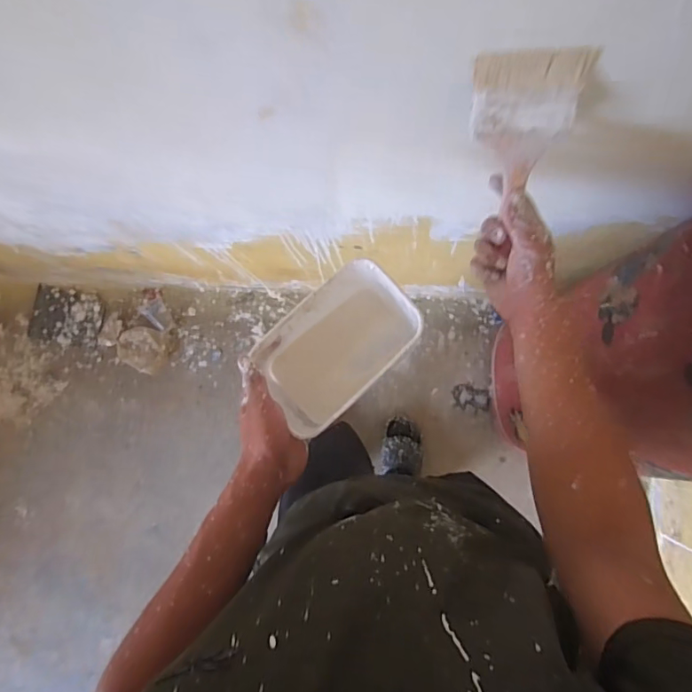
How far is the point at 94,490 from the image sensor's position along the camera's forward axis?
1480mm

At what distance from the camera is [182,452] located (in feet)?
4.999

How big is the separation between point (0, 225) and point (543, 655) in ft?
3.970

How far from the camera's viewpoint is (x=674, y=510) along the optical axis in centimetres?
125.5

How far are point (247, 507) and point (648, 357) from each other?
0.548 meters

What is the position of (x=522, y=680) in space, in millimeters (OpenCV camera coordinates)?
(84, 159, 245)

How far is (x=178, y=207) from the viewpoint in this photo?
0.873 m

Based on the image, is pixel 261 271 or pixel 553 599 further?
pixel 261 271

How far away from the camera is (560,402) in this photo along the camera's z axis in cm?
47.5

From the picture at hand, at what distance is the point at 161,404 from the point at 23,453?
44.3 cm

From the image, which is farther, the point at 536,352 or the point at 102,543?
the point at 102,543

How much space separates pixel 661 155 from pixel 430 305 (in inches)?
27.86

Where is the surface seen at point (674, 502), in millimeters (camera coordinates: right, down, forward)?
(792, 378, 1252)

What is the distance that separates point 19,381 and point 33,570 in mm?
569

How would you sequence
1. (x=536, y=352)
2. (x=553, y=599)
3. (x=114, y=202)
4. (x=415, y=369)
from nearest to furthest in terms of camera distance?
(x=553, y=599), (x=536, y=352), (x=114, y=202), (x=415, y=369)

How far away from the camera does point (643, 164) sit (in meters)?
0.856

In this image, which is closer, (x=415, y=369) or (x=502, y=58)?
(x=502, y=58)

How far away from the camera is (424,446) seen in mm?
1461

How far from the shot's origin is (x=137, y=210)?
0.897 m

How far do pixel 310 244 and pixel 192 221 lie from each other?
0.783 ft

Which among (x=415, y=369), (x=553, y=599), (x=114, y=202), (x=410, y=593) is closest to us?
(x=410, y=593)

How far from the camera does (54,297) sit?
158.7 centimetres

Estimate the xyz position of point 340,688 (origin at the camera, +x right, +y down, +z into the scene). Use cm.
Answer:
(-0.3, 15.9, 23.6)
